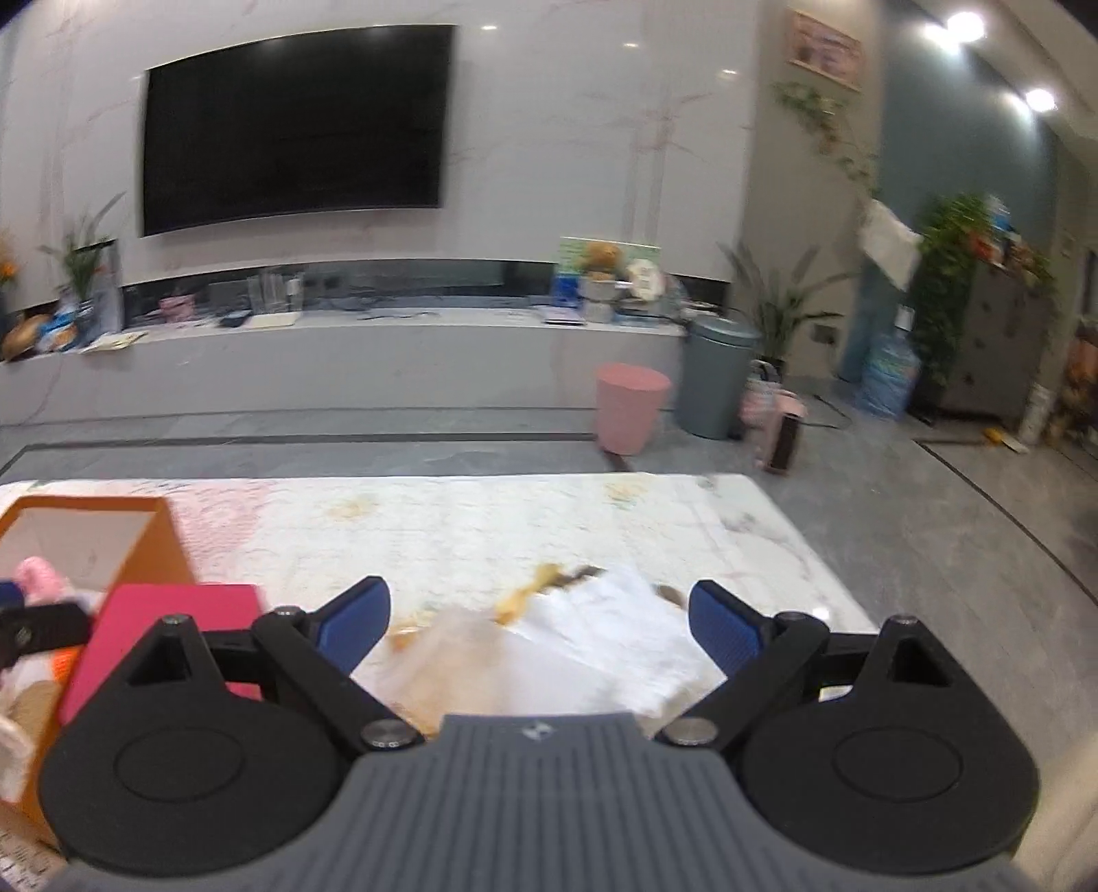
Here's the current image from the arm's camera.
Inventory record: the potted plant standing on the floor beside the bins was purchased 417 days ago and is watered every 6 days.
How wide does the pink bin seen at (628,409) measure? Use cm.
19
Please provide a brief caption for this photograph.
A gripper is poised over a cluttered table in a living room with marble-patterned walls and grey floor tiles.
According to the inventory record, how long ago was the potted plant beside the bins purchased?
The potted plant was purchased 417 days ago.
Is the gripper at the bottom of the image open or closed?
The gripper is open, with a wide gap between its two fingers.
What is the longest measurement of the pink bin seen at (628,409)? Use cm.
28
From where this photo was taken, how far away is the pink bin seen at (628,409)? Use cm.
146
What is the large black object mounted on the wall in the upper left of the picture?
A flat-screen television
